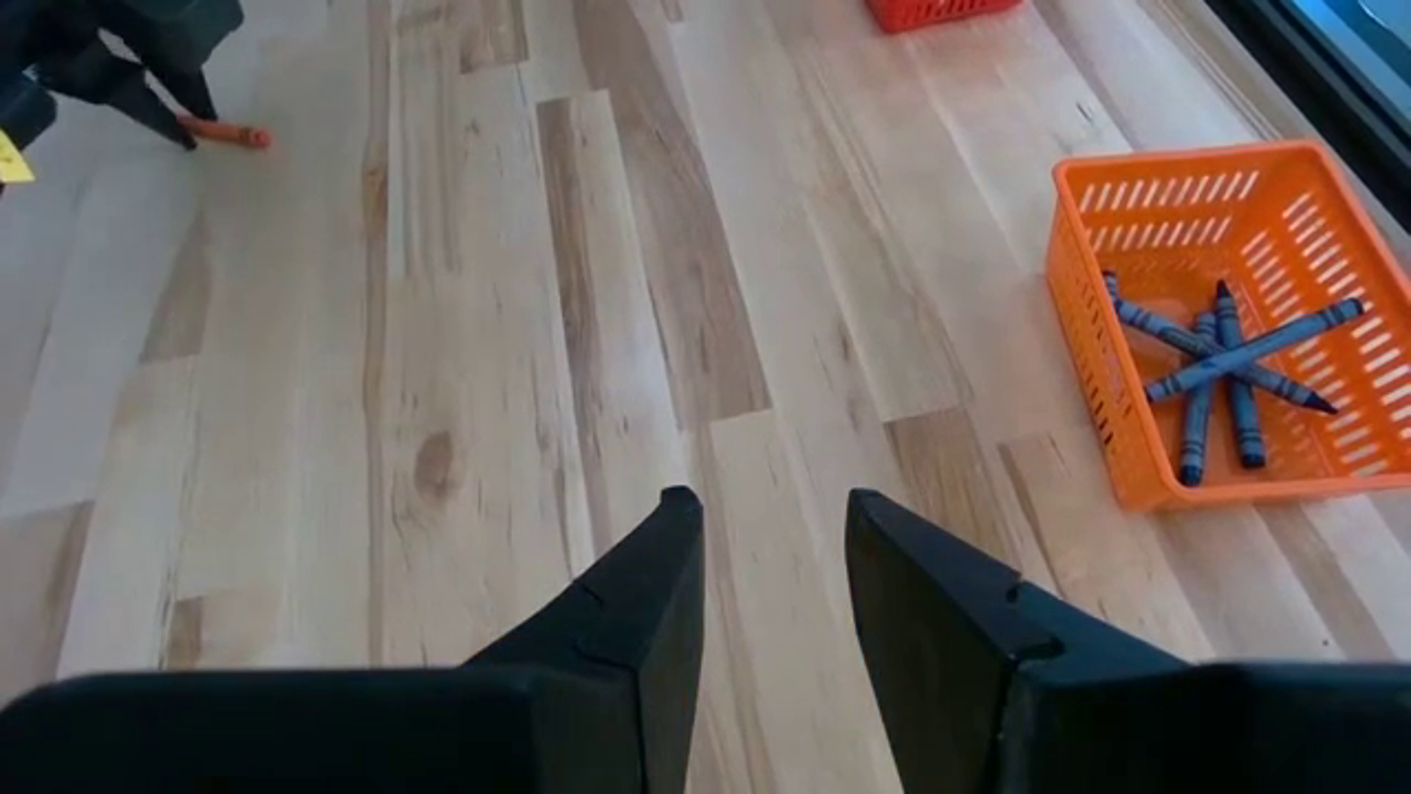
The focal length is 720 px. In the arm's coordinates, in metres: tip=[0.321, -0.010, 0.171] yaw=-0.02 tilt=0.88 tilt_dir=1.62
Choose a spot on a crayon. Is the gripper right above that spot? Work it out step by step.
Crayon: pixel (1315, 323)
Where the gripper would land: (789, 687)
Error right in the image: about 0.213 m
Error up in the image: about 0.126 m
Image right, in the arm's axes = (cos(yaw), sin(yaw)) = (cos(-0.02), sin(-0.02)) = (1.000, -0.020)
Image up, in the arm's axes = (-sin(yaw), cos(yaw)) = (0.020, 1.000)
Move = error right * image right + error up * image up = 0.213 * (1.000, -0.020) + 0.126 * (0.020, 1.000) = (0.216, 0.122) m
Target = tip + move = (0.321, -0.010) + (0.216, 0.122) = (0.537, 0.112) m
Distance to move = sqrt(0.216^2 + 0.122^2) = 0.248 m
Lined up (within 0.02 m)? 0.248 >= 0.02, so no
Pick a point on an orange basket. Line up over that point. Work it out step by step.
Orange basket: pixel (1182, 219)
Where the gripper would land: (789, 687)
Error right in the image: about 0.187 m
Error up in the image: about 0.192 m
Image right, in the arm's axes = (cos(yaw), sin(yaw)) = (cos(-0.02), sin(-0.02)) = (1.000, -0.020)
Image up, in the arm's axes = (-sin(yaw), cos(yaw)) = (0.020, 1.000)
Move = error right * image right + error up * image up = 0.187 * (1.000, -0.020) + 0.192 * (0.020, 1.000) = (0.191, 0.188) m
Target = tip + move = (0.321, -0.010) + (0.191, 0.188) = (0.512, 0.178) m
Distance to move = sqrt(0.191^2 + 0.188^2) = 0.268 m
Lined up to begin with (within 0.02 m)? 0.268 >= 0.02, so no
